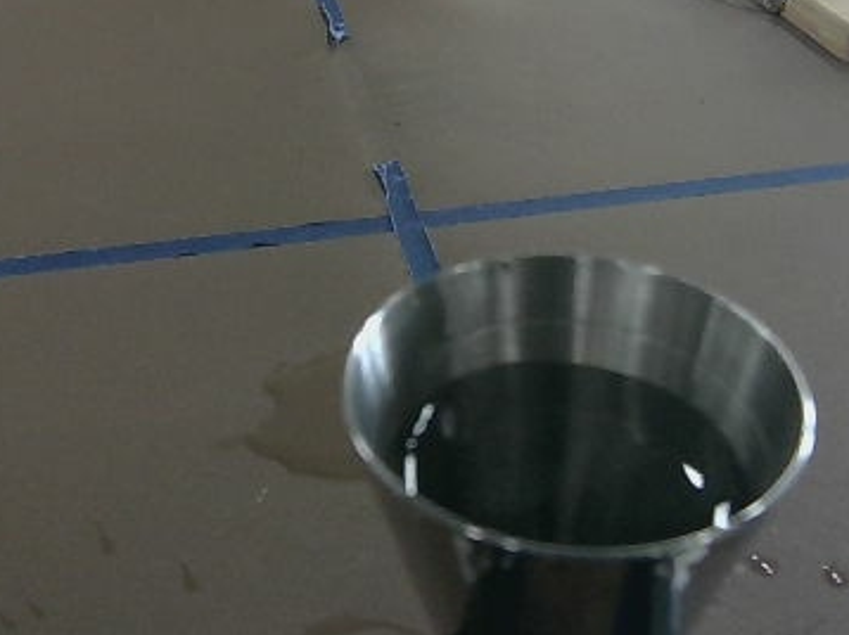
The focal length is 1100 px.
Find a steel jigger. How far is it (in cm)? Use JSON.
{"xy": [572, 449], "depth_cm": 13.7}
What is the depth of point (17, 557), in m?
0.240
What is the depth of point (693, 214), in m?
0.371
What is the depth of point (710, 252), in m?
0.351
